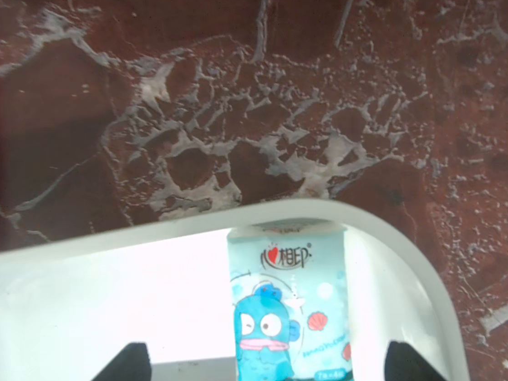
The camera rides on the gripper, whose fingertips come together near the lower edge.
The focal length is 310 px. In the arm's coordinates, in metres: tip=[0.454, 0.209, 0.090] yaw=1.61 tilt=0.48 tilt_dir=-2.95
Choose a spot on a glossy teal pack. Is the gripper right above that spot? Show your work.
Glossy teal pack: at (290, 321)
Going straight down, the gripper lands at: (274, 308)
Gap right in the picture ≈ 0.007 m
Gap up in the picture ≈ -0.004 m
Picture right, in the arm's axes = (cos(yaw), sin(yaw)) = (cos(1.61), sin(1.61)) = (-0.039, 0.999)
Picture up, in the arm's axes = (-sin(yaw), cos(yaw)) = (-0.999, -0.039)
Move = gap right × picture right + gap up × picture up = 0.007 × (-0.039, 0.999) + (-0.004) × (-0.999, -0.039) = (0.004, 0.007) m
Goal = tip + move = (0.454, 0.209) + (0.004, 0.007) = (0.458, 0.216) m
Distance to move = √(0.004² + 0.007²) = 0.008 m
Lined up (within 0.02 m)? 0.008 < 0.02, so yes
